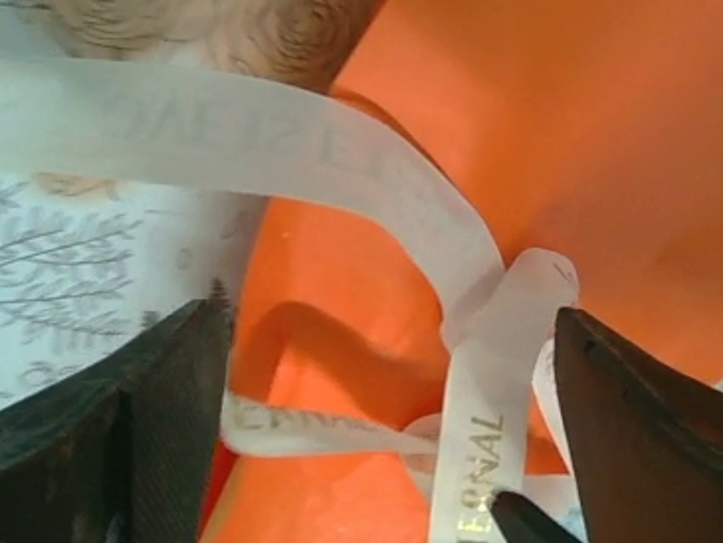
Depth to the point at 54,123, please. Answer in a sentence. The point at 54,123 sits 162 mm from the camera.
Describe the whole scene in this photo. A pale, translucent ribbon with gold lettering loops and twists across a bright orange surface. To the left is white material printed with grey branches and tan swirls. Dark gripper fingers reach in from the lower corners.
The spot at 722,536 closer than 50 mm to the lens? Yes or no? No
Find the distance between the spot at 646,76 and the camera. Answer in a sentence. Relative to the camera, the spot at 646,76 sits at a depth of 194 mm.
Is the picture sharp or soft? The picture is rather soft and blurry, with little fine detail.
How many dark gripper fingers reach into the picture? Two gripper fingers reach in.
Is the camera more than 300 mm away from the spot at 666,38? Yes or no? No
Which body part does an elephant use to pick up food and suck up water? An elephant uses its trunk.
